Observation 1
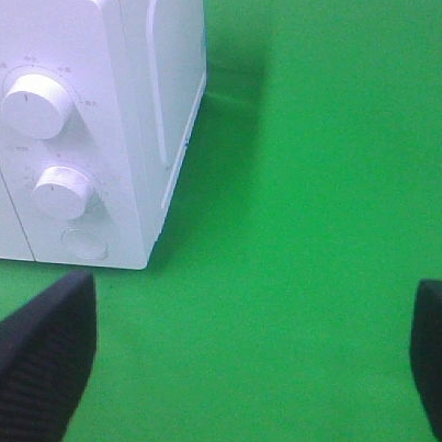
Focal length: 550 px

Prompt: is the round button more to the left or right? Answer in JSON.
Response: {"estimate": "left"}

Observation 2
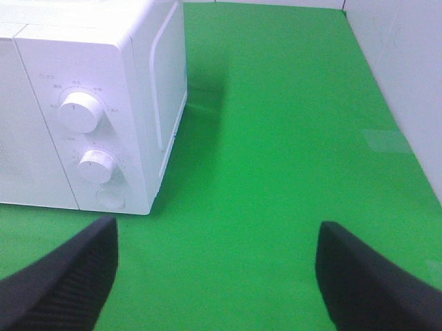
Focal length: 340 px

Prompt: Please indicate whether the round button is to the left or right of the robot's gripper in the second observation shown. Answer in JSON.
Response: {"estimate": "left"}

